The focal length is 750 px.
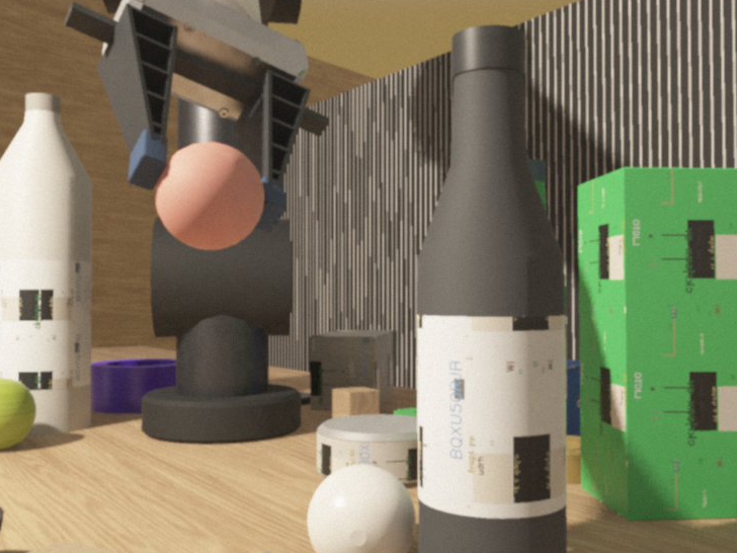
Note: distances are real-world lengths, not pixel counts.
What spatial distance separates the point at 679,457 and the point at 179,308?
0.407 metres

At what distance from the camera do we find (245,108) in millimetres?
369

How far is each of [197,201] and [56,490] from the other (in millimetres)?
287

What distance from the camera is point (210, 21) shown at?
346mm

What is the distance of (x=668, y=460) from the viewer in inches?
16.20

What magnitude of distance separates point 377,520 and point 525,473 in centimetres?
6.7

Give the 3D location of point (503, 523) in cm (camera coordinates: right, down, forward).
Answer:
(5.0, 9.2, 28.1)

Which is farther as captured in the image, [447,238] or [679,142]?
[679,142]

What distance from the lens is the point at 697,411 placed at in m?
0.413

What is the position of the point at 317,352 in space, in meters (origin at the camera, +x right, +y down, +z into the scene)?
(-0.055, 0.082, 0.802)

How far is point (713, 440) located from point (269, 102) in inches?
11.72

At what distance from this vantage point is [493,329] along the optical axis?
28.2 centimetres

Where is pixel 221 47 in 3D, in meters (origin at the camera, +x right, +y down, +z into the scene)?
(-0.069, -0.108, 0.351)

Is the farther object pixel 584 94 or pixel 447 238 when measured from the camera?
pixel 584 94

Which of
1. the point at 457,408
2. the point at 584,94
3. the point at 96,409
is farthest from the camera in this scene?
the point at 584,94

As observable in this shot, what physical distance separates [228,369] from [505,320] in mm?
411

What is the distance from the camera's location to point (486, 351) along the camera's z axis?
0.283 m

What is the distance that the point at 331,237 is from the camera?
134.8 cm

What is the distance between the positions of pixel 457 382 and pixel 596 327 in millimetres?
195

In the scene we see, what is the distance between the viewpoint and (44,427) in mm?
661

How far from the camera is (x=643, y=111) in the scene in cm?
84.0

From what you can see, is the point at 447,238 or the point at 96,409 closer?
the point at 447,238

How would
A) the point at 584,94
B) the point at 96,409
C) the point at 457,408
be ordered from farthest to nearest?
1. the point at 584,94
2. the point at 96,409
3. the point at 457,408
